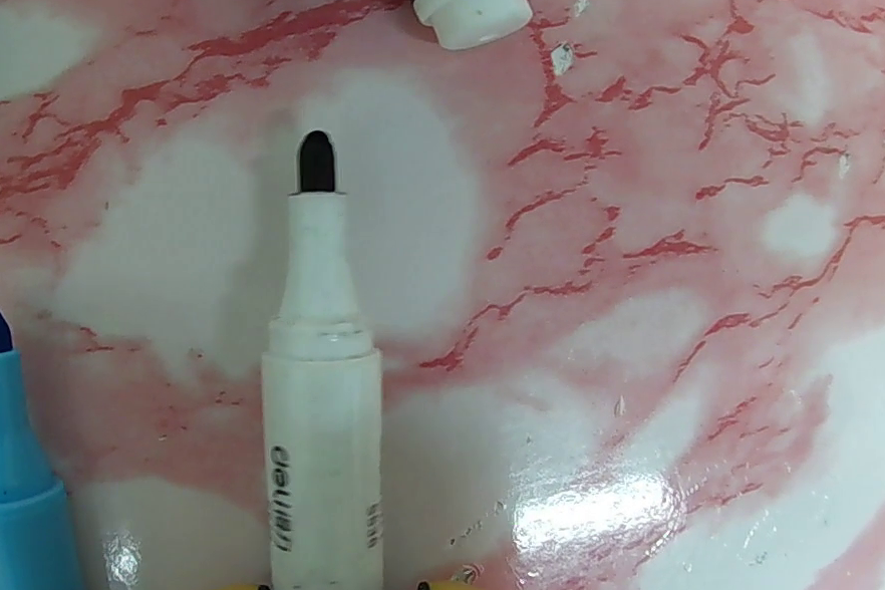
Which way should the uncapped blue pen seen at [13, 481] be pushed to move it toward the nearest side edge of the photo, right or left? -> left
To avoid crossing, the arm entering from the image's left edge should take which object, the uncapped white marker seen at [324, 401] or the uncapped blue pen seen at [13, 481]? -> the uncapped blue pen
